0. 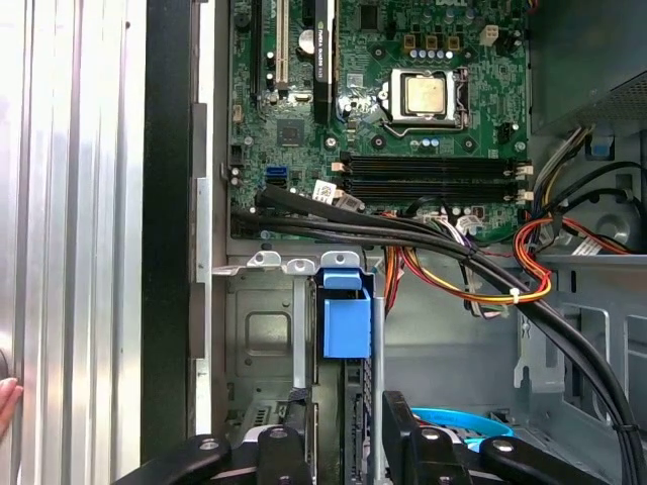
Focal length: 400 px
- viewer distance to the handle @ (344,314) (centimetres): 18
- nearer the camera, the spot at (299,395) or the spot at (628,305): spot at (299,395)
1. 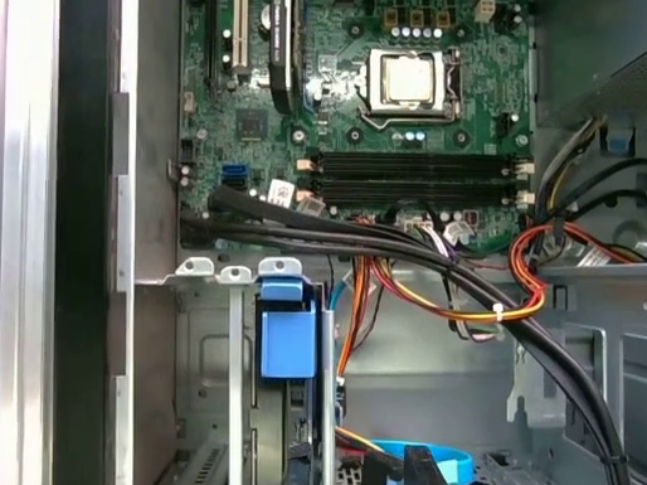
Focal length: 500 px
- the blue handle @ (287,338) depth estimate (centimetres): 20
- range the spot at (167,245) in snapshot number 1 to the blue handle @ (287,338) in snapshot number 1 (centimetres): 15
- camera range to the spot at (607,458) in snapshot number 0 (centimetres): 25
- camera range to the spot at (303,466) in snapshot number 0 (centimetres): 9
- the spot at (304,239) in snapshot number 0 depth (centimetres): 33
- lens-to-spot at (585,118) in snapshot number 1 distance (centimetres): 34
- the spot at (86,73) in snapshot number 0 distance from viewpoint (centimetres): 33
